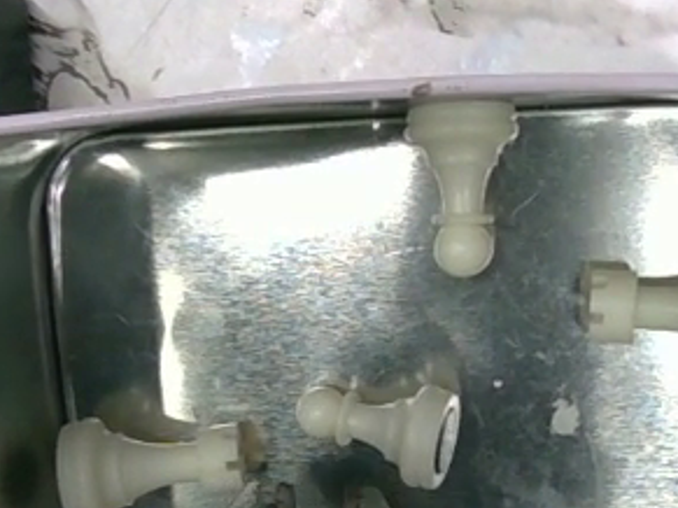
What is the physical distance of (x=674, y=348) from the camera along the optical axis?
0.15m

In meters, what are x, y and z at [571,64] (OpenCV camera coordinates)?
(0.035, -0.028, 0.156)

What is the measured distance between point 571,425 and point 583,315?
0.064 feet

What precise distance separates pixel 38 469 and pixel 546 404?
8.3 centimetres

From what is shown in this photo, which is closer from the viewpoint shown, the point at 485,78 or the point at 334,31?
the point at 485,78

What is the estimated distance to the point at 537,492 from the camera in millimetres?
160

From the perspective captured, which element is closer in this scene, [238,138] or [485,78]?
[485,78]

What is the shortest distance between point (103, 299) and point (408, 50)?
0.06 meters

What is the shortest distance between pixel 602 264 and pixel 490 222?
1.9cm

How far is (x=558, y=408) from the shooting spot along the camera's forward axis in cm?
15.8

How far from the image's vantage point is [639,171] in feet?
0.50

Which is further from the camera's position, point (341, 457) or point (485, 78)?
point (341, 457)

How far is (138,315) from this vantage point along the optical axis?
0.17m

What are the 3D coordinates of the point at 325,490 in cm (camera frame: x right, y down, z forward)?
(-0.2, 3.9, 16.4)

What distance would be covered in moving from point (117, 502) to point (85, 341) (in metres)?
0.03

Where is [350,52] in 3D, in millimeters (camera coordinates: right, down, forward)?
(2, -30, 160)

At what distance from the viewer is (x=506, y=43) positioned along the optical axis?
0.514ft

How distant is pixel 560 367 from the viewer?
15.7cm

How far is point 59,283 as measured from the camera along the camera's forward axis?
16.7 centimetres

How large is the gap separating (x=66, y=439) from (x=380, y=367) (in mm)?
51

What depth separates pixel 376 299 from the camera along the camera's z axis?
161mm
